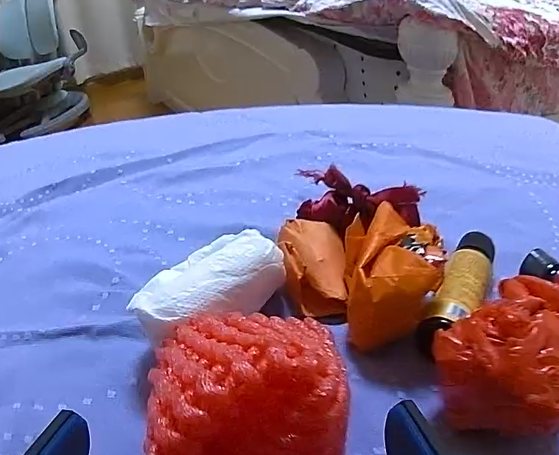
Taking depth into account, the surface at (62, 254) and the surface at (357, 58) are 744 mm apart.
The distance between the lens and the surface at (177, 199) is 281 mm.
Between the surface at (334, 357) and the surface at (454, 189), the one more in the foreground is the surface at (334, 357).
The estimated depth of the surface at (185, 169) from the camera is 315 mm.
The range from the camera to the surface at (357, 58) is 837 mm.
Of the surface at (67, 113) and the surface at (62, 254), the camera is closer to the surface at (62, 254).
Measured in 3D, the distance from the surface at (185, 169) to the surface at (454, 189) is 182 mm.
